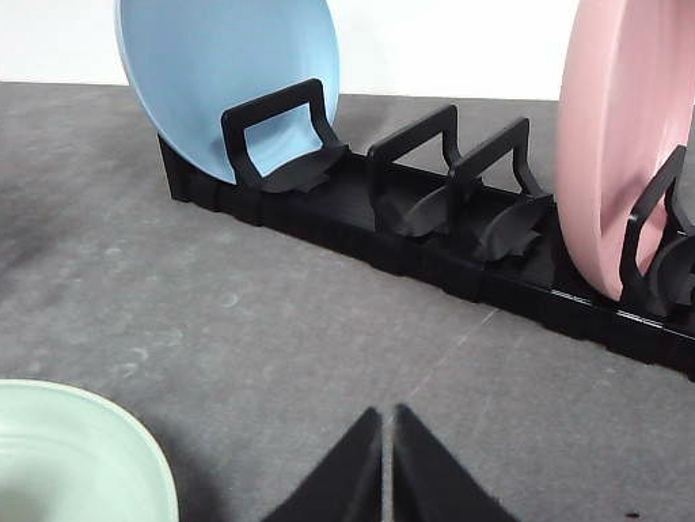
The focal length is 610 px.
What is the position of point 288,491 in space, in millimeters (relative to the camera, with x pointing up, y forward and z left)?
(-95, 254, 24)

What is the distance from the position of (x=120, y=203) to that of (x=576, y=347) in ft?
1.17

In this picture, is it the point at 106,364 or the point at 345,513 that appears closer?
the point at 345,513

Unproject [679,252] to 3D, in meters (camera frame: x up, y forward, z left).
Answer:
(0.005, 0.354, -0.196)

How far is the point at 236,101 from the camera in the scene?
484 millimetres

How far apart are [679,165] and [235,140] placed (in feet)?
0.94

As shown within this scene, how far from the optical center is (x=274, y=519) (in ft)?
0.27

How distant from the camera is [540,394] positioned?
11.52 inches

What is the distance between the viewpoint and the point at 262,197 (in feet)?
1.46

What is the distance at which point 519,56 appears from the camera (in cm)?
66.5

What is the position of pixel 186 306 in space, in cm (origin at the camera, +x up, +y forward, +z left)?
(-2.7, 37.1, 9.5)

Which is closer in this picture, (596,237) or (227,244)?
(596,237)

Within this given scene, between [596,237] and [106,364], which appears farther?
[106,364]

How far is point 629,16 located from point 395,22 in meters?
0.39

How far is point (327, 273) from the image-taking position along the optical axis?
39.4 centimetres

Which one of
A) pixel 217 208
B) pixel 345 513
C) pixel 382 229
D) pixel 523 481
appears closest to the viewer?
pixel 345 513

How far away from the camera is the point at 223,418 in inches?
11.47

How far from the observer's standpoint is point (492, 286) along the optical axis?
35.3 centimetres

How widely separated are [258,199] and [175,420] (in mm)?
195

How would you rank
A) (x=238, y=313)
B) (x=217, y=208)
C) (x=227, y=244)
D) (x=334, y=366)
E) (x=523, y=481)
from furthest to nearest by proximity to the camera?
(x=217, y=208), (x=227, y=244), (x=238, y=313), (x=334, y=366), (x=523, y=481)

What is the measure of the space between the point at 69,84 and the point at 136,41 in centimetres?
43.9

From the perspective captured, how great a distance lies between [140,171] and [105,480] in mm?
347

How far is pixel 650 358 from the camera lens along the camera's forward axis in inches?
12.05
